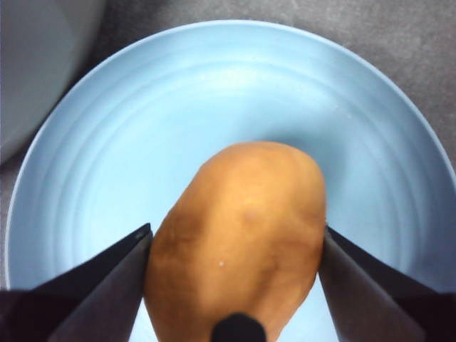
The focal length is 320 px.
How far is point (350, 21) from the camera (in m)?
0.17
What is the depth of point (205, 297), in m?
0.09
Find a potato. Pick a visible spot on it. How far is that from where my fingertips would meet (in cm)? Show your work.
Where the fingertips would meet: at (233, 231), depth ≈ 13.4 cm
Potato: at (236, 247), depth ≈ 9.0 cm
Forward = object depth - fingertip depth = 9.0 - 13.4 = -4.4 cm
Right of the fingertips ≈ 0.1 cm
Down from the fingertips ≈ -0.4 cm
Straight-line distance = sqrt(forward^2 + right^2 + down^2) = sqrt((-4.4)^2 + 0.1^2 + (-0.4)^2) = 4.4 cm
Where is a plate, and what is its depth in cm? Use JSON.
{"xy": [195, 89], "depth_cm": 16.6}
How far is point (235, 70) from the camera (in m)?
0.16
